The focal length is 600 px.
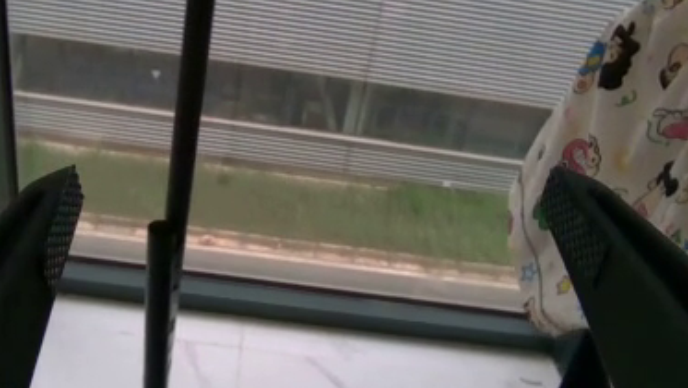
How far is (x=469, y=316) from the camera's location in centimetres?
141.5

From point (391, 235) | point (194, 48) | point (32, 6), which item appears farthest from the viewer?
point (391, 235)

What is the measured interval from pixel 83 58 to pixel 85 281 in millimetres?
463

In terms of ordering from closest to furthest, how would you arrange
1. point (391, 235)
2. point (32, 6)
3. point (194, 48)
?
point (194, 48) → point (32, 6) → point (391, 235)

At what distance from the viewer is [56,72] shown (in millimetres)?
1085

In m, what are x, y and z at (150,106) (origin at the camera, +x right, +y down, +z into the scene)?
(-0.382, -0.174, 1.154)

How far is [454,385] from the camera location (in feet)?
4.22

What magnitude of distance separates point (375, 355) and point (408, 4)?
713 mm

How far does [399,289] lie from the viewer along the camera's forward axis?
1420 mm

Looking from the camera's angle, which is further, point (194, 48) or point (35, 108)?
point (35, 108)

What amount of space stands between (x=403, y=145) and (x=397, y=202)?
0.14 meters

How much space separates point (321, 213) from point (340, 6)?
444 mm

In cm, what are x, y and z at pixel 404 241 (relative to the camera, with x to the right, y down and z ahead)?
(13.4, 10.7, 139.8)

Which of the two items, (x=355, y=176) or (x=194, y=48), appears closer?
(x=194, y=48)

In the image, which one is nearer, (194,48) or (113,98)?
(194,48)

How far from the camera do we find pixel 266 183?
128.3 centimetres

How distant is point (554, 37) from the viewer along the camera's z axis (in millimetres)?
1224

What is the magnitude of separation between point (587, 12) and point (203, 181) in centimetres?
81.7

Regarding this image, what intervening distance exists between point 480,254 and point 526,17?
53.2cm

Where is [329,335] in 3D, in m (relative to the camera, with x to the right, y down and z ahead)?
(-0.034, 0.308, 1.318)

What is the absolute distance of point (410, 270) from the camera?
1.42 m

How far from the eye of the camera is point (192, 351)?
1.19 meters

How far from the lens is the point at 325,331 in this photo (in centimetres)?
132.0
